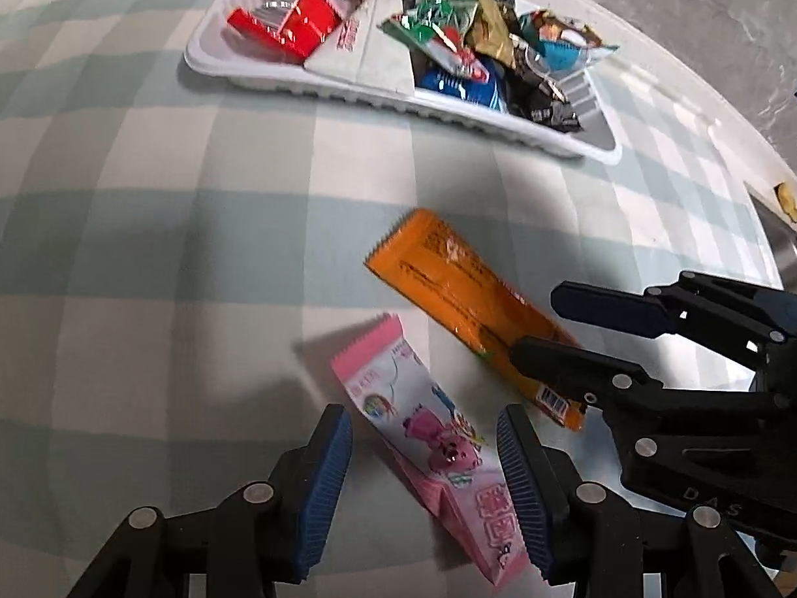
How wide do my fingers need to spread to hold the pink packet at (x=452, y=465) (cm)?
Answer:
approximately 3.0 cm
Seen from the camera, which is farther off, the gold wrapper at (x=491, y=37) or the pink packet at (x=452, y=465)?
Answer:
the gold wrapper
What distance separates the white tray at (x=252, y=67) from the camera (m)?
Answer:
approximately 0.149 m
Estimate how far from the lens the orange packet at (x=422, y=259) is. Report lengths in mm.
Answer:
approximately 171 mm
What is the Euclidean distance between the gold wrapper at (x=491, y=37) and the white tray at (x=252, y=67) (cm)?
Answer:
approximately 13.3 cm
